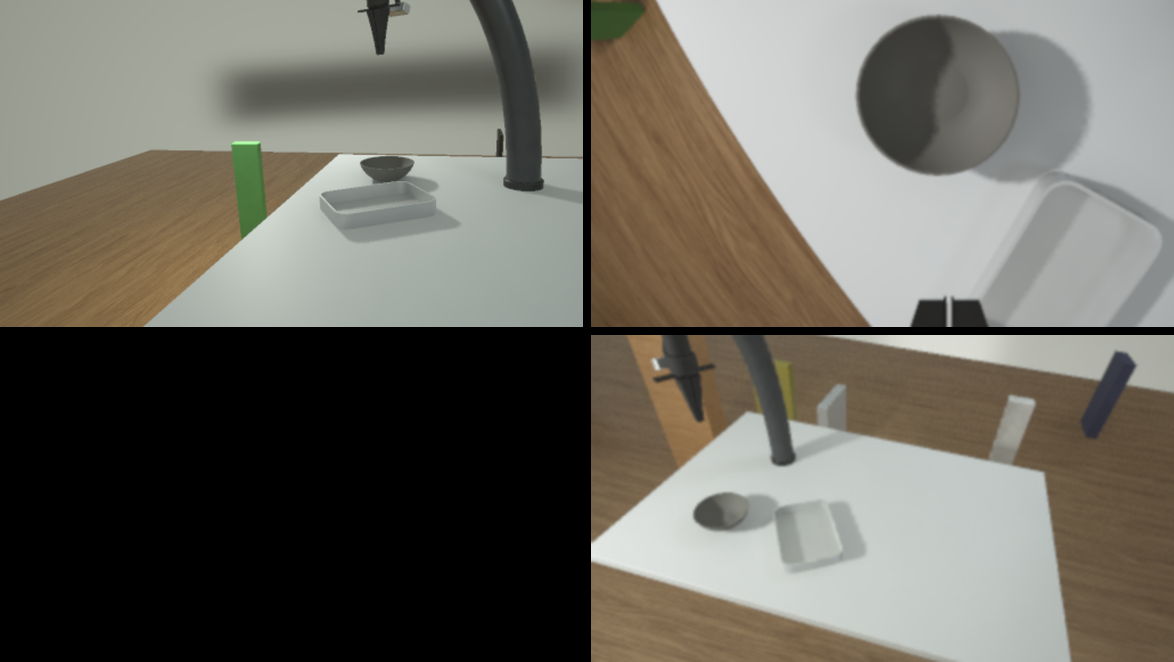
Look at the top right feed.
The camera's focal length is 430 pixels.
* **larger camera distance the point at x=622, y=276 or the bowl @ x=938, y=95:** The point at x=622, y=276.
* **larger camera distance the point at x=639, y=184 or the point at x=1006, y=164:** The point at x=639, y=184.
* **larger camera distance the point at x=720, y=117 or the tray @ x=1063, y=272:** The point at x=720, y=117.
